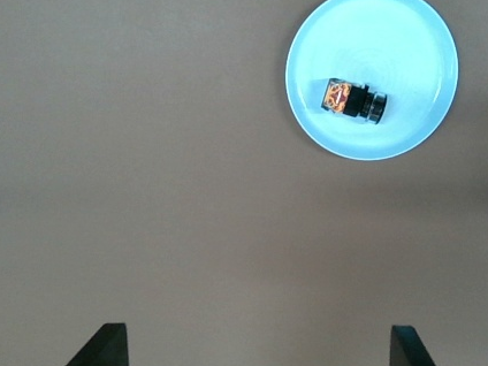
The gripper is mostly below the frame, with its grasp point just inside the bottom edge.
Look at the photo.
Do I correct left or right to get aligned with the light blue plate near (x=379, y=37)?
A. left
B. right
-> B
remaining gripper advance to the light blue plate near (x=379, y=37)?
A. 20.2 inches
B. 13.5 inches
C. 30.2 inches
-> B
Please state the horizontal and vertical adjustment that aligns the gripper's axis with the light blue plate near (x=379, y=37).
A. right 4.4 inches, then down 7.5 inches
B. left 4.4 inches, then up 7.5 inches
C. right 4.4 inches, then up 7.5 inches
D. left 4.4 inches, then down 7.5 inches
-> C
